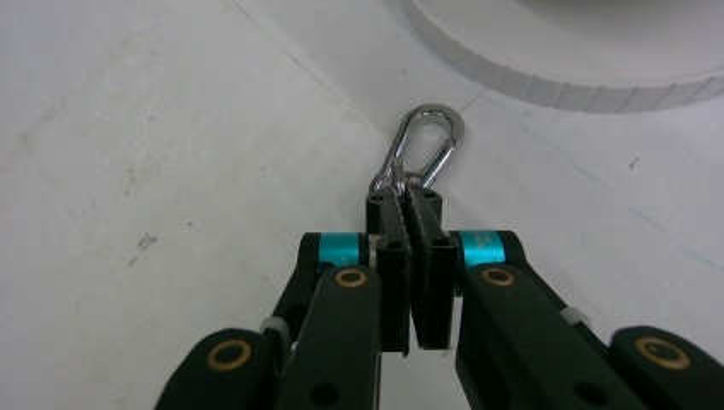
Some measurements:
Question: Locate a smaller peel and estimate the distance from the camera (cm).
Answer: Not visible

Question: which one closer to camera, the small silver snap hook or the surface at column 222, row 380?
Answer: The surface at column 222, row 380

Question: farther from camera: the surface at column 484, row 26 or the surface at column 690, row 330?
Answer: The surface at column 484, row 26

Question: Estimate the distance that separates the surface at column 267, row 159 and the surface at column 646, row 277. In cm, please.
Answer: 14.0 cm

